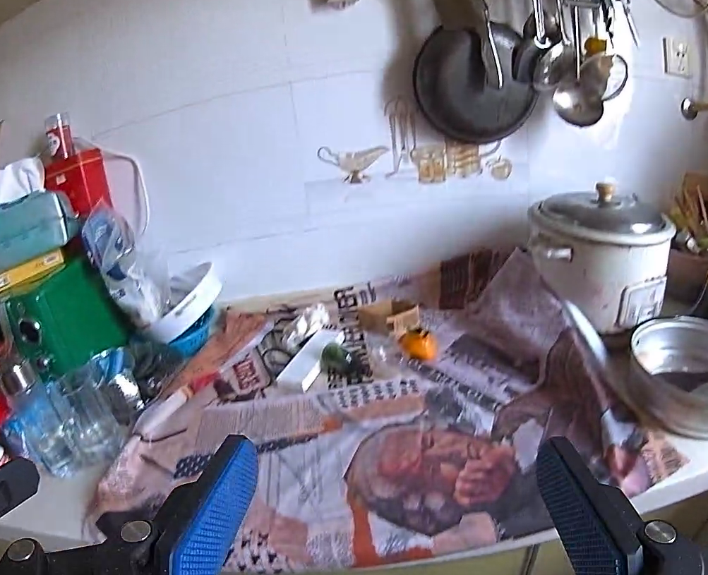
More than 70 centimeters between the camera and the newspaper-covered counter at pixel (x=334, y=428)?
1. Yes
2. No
2.
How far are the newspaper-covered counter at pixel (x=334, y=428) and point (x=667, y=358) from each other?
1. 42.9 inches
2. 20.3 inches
2.
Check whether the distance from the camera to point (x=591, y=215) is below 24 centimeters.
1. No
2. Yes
1.
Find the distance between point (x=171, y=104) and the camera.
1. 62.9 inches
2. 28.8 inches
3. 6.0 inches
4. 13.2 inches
2.
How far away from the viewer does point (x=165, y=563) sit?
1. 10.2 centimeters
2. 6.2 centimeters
2.
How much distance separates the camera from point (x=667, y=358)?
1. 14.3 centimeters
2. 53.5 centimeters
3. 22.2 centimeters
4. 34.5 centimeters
2.
